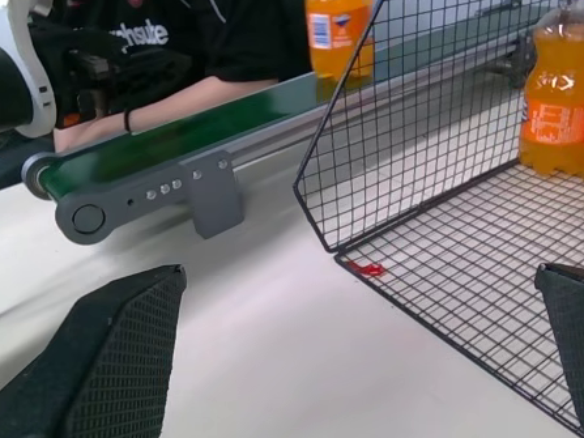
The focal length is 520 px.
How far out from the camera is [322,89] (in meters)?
0.512

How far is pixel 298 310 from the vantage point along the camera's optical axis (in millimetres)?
343

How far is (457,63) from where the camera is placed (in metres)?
0.562

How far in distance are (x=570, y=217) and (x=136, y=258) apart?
34.6 cm

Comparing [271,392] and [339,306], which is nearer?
[271,392]

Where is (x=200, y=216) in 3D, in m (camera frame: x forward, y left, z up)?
(0.427, 0.074, 0.002)

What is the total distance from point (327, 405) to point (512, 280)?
0.156 meters

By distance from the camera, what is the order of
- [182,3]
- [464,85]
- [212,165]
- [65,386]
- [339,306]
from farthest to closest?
1. [182,3]
2. [464,85]
3. [212,165]
4. [339,306]
5. [65,386]

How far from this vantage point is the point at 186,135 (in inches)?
17.70

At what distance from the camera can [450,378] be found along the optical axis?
277 mm

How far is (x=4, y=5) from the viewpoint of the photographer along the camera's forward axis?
0.971ft

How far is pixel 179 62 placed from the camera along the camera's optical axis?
39.9 cm

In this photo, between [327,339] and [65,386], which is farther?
[327,339]

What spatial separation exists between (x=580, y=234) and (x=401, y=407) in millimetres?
204

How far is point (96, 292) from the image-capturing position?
0.082m

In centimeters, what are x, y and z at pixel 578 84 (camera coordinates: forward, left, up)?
(39.8, -22.4, 10.5)

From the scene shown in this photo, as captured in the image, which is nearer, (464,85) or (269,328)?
(269,328)

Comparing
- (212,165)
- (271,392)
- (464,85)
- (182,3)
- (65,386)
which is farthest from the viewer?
(182,3)

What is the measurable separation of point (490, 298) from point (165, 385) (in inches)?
11.12

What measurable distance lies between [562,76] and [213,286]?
31.6cm

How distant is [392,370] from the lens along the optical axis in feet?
0.942

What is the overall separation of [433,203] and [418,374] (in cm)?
18.3

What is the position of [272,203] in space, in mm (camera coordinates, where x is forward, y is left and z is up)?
(472, 17, 14)
